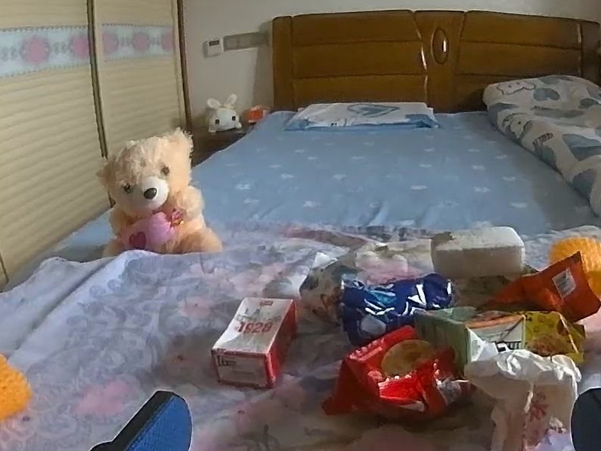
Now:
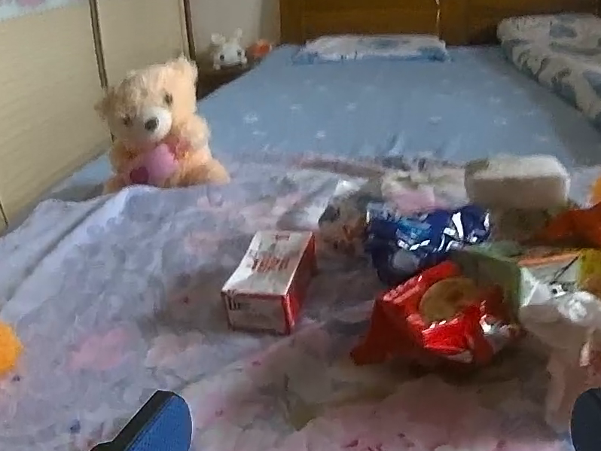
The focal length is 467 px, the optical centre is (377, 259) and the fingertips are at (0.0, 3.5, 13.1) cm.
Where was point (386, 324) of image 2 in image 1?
[351, 379]
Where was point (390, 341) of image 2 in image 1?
[354, 394]
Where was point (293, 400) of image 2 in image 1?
[271, 443]
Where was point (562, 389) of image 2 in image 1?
[505, 435]
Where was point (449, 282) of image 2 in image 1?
[409, 344]
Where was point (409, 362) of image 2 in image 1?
[372, 413]
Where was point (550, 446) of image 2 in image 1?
out of view
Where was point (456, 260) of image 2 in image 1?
[417, 324]
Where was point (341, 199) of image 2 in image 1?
[319, 270]
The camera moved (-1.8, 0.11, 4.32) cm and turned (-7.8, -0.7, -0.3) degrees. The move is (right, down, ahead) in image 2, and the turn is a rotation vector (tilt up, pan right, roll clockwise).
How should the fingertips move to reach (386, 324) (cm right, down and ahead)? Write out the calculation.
Same point in image 1: (351, 379)
Lens distortion: small
Corrected for the turn = (351, 379) rotated by (7.8, 0.7, 0.3) degrees = (357, 313)
Shift in x = 357 - 386 = -29 px
Pixels from centre = 357 - 377 = -20 px
Depth = (focal length * move right - pixels from centre * move ahead) / shift = (467 * (-1.8) - (-20) * 4.32) / (-29) = (-840.6 - (-86.4)) / (-29) = -754.2 / (-29) = 26.0 cm
Right of the camera = (x - centre x) * depth / focal length = (386 - 377) * 26.0 / 467 = 0.5 cm
Down from the camera = (y - centre y) * depth / focal length = (324 - 259) * 26.0 / 467 = 3.6 cm
From the fingertips = (right, down, depth) - fingertips = (0.5, 3.6, 26.0) - (0.0, 3.5, 13.1) = (0.5, 0.1, 12.9) cm
Between the fingers? no
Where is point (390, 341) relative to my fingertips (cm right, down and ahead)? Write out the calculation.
Same point in image 1: (354, 394)
Lens distortion: small
Corrected for the turn = (354, 394) rotated by (7.8, 0.7, 0.3) degrees = (360, 327)
Shift in x = 360 - 390 = -30 px
Pixels from centre = 360 - 377 = -17 px
Depth = (focal length * move right - pixels from centre * move ahead) / shift = (467 * (-1.8) - (-17) * 4.32) / (-30) = (-840.6 - (-73.44)) / (-30) = -767.16 / (-30) = 25.6 cm
Right of the camera = (x - centre x) * depth / focal length = (390 - 377) * 25.6 / 467 = 0.7 cm
Down from the camera = (y - centre y) * depth / focal length = (341 - 259) * 25.6 / 467 = 4.5 cm
From the fingertips = (right, down, depth) - fingertips = (0.7, 4.5, 25.6) - (0.0, 3.5, 13.1) = (0.7, 1.0, 12.5) cm
Between the fingers? no
